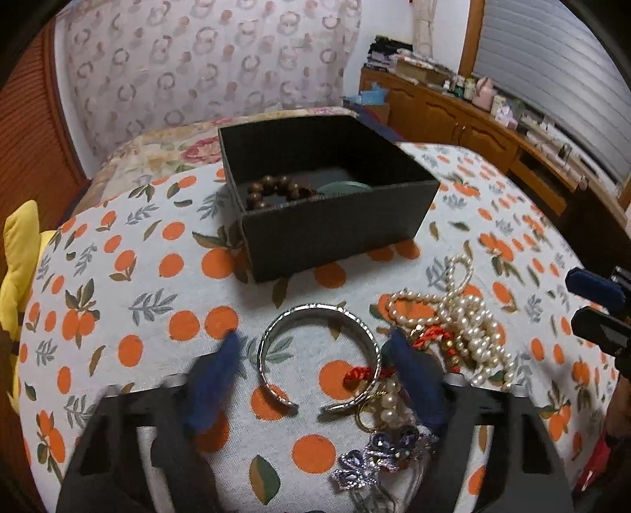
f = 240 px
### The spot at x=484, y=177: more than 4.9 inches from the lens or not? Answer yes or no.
yes

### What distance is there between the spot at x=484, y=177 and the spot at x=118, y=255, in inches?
18.1

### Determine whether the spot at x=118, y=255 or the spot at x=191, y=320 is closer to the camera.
spot at x=191, y=320

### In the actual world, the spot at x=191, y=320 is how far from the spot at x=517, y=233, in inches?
13.0

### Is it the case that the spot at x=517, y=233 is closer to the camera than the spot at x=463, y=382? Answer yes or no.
no

